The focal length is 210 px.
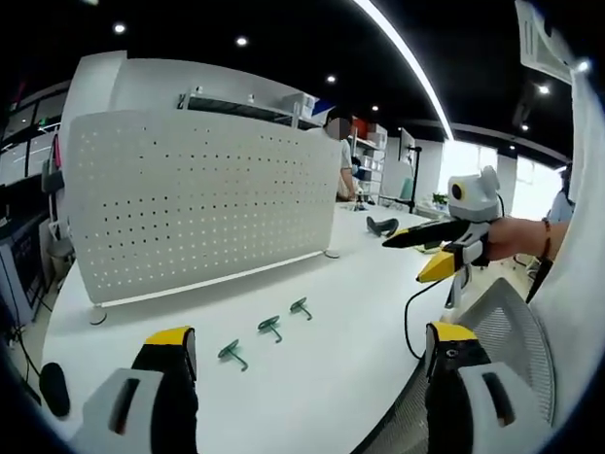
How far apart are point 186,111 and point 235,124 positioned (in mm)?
112

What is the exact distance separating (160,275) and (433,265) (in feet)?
1.506

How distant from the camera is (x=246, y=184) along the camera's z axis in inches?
17.12

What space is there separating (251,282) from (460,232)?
1.440ft

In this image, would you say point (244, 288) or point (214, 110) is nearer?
point (244, 288)

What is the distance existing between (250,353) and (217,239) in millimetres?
251

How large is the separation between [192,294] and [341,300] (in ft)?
1.075

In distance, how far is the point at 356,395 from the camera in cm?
19.9

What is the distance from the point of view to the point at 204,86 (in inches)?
82.27

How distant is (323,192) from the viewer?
61.4 cm

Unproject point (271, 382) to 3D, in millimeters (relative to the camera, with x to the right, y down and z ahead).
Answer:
(-42, 208, 216)

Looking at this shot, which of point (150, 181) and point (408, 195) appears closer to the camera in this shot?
point (150, 181)

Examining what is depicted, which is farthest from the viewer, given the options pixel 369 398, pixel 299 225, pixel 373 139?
pixel 373 139

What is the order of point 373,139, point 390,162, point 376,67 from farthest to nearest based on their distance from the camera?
point 390,162
point 373,139
point 376,67

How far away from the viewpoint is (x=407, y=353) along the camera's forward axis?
0.882ft

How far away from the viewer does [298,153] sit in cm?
50.6

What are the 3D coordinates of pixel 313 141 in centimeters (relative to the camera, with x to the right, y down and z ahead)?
(3.0, -23.5, 53.1)

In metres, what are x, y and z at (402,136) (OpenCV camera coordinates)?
(0.994, -0.916, 1.750)

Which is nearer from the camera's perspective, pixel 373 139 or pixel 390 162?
pixel 373 139

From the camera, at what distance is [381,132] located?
15.193 feet

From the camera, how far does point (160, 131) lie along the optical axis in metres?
0.274

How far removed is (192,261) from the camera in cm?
38.9

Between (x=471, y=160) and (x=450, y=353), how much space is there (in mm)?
6201
